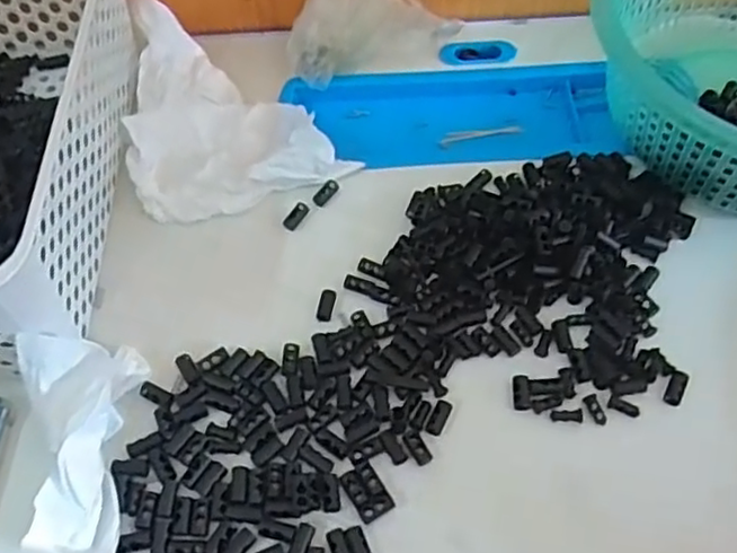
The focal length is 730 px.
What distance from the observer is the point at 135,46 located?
0.543 m

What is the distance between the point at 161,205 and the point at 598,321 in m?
0.283

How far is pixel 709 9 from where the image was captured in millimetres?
569

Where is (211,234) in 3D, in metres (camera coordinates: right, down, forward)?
(-0.101, -0.027, 0.469)

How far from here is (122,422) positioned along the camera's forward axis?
389 mm

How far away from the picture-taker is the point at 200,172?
19.10 inches

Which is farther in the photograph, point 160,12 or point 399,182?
point 160,12

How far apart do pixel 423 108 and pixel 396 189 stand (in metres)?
0.102

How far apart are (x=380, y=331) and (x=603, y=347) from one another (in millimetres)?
127

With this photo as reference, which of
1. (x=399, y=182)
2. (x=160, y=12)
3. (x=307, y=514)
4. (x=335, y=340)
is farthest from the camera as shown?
(x=160, y=12)

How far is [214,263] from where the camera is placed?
0.458 meters

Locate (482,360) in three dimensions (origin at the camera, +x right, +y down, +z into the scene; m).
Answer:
(0.065, 0.047, 0.412)

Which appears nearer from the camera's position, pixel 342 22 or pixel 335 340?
pixel 335 340

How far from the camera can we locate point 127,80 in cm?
52.2

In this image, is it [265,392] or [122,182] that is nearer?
[265,392]

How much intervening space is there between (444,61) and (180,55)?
0.658 feet

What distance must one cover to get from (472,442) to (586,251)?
13.4 centimetres

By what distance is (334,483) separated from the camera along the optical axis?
0.373m

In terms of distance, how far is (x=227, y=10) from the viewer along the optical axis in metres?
0.576

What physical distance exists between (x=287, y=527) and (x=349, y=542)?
31mm

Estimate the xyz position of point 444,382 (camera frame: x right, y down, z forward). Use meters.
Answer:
(0.042, 0.059, 0.405)

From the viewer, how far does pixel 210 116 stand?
518mm

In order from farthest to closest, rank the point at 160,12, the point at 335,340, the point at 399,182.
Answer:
the point at 160,12, the point at 399,182, the point at 335,340
